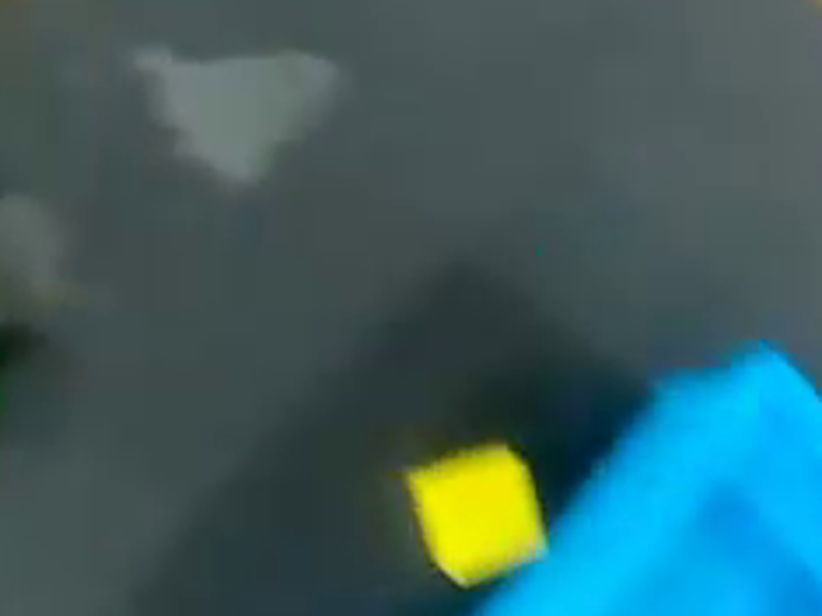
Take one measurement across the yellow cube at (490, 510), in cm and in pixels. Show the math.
Actual span: about 3.4 cm
Edges: (424, 533), (537, 495)
Span in pixels = sqrt((537 - 424)^2 + (533 - 495)^2) = 119 px
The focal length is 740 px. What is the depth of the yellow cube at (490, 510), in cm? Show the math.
Distance from the camera = focal length * actual span / span in pixels = 740 * 3.4 / 119 = 21.1 cm
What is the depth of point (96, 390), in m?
0.226
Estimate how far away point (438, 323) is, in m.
0.243
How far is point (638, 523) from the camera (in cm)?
18.0
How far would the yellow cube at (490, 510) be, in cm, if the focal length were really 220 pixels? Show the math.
Distance from the camera = focal length * actual span / span in pixels = 220 * 3.4 / 119 = 6.3 cm
